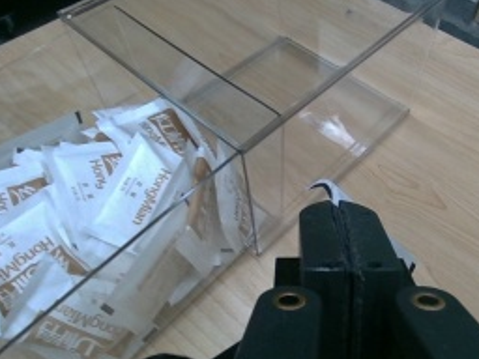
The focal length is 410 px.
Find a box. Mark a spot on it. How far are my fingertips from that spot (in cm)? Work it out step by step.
Where the fingertips would meet: at (332, 232), depth: about 11.2 cm
Box: at (279, 64), depth: about 37.9 cm
Forward = object depth - fingertip depth = 37.9 - 11.2 = 26.7 cm
Right of the fingertips: about -2.8 cm
Down from the fingertips: about -14.1 cm
Distance = sqrt(forward^2 + right^2 + down^2) = sqrt(26.7^2 + (-2.8)^2 + (-14.1)^2) = 30.3 cm
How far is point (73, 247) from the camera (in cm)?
20.7
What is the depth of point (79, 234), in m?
0.211
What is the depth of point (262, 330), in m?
0.065
